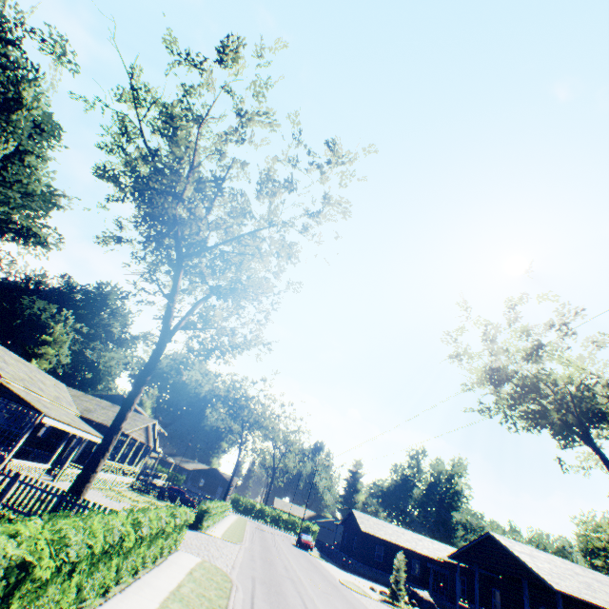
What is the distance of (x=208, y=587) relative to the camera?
11.7 metres

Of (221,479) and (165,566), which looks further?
(221,479)

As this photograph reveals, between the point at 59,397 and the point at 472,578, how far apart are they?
138 ft

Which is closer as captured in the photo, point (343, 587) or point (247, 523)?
point (343, 587)

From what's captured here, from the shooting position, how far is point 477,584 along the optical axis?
22797 mm

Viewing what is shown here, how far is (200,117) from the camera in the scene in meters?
15.3

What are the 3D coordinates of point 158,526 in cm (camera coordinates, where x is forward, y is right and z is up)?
(1073, -515, -783)

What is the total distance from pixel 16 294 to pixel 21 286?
5506 millimetres

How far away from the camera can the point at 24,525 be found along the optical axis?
4.92 m

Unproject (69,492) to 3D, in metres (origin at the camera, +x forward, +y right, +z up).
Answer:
(12.15, -9.36, -7.50)

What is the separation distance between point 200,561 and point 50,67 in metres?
47.1

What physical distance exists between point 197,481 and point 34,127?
7933cm

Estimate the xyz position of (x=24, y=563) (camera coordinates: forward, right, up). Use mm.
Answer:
(4461, -4105, -3799)

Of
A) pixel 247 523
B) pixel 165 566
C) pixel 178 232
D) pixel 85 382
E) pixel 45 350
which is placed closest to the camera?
pixel 165 566

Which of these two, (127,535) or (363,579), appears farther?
(363,579)

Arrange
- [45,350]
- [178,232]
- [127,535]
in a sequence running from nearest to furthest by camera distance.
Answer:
[127,535] → [178,232] → [45,350]

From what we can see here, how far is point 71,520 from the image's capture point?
671cm

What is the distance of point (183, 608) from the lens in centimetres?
907

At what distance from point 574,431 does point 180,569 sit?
20.7 m

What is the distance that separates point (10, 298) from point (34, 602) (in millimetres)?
65123

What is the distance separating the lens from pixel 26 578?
463 centimetres

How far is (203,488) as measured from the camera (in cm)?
7812

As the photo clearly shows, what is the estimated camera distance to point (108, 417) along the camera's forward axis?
28453mm
